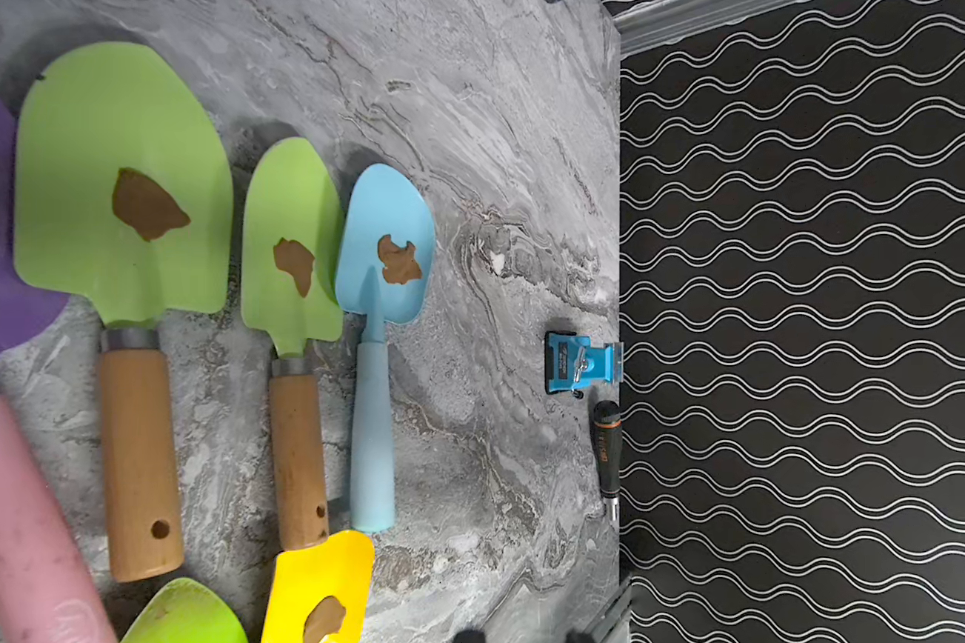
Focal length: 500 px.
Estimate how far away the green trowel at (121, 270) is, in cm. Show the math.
Real span ≈ 18.7 cm
Endpoints: (115, 576), (127, 43)
Span in pixels = √((127 − 115)² + (576 − 43)²) = 533 px
Depth = focal length × real span ÷ span in pixels = 500 × 18.7 ÷ 533 = 17.5 cm
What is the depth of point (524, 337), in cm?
46.9
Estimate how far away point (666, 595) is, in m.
0.723
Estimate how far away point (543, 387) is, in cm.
50.5
